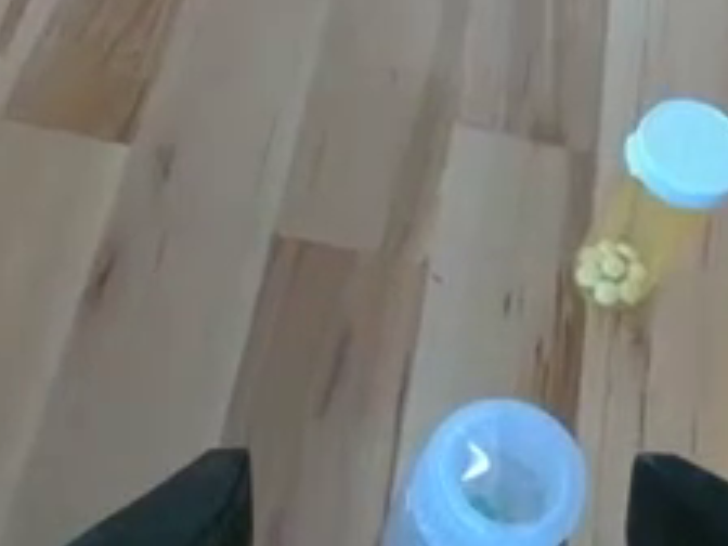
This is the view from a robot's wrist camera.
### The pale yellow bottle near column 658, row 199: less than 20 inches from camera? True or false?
true

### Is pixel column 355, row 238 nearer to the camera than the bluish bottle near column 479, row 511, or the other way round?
the bluish bottle near column 479, row 511

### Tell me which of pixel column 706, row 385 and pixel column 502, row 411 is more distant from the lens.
pixel column 706, row 385

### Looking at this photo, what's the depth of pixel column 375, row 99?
12.5 inches

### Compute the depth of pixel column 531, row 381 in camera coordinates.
10.9 inches

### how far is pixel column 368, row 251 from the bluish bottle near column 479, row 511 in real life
4.2 inches

